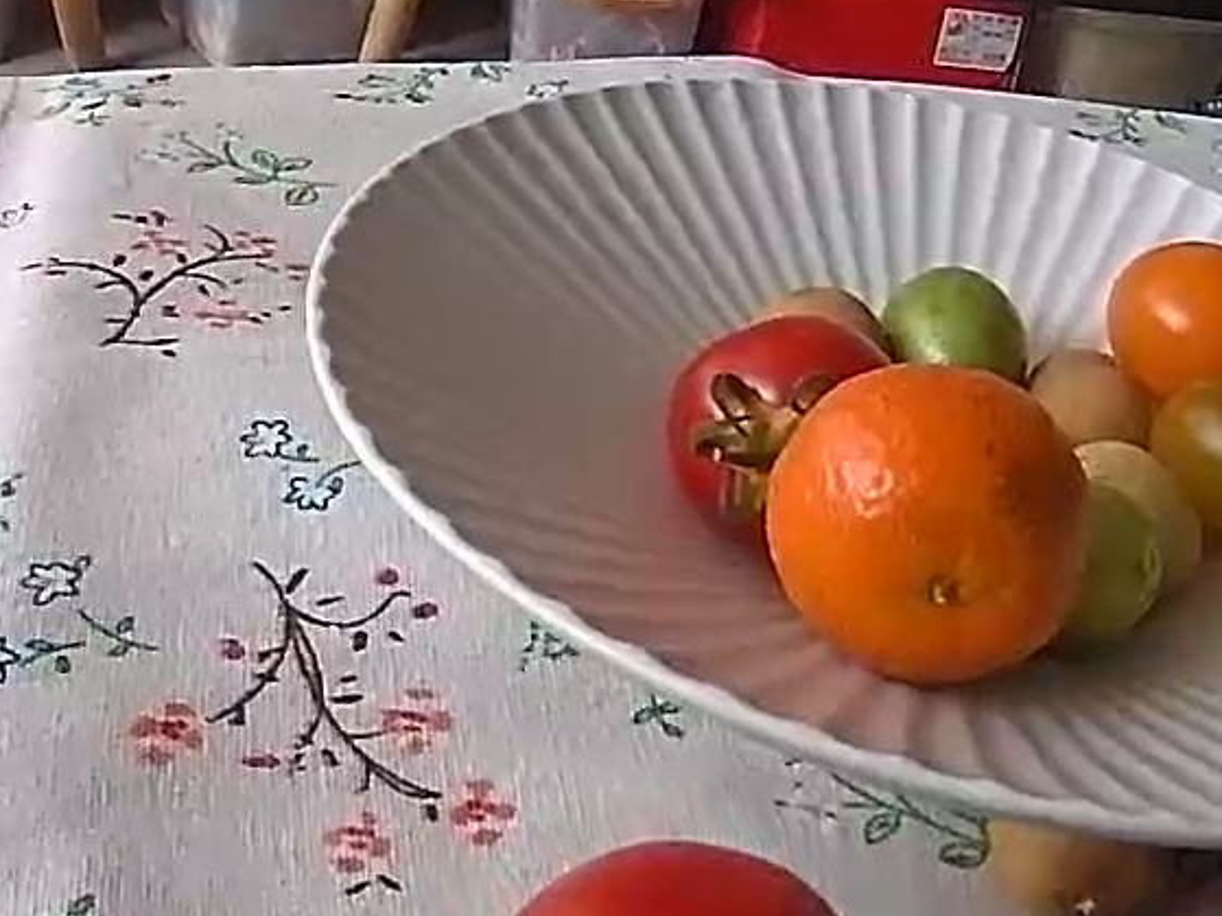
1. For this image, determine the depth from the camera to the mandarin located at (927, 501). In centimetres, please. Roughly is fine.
approx. 20 cm
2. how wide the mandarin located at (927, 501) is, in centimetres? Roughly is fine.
approx. 4 cm
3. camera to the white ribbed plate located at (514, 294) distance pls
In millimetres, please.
approx. 263 mm
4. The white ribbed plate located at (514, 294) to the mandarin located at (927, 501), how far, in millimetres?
approx. 98 mm
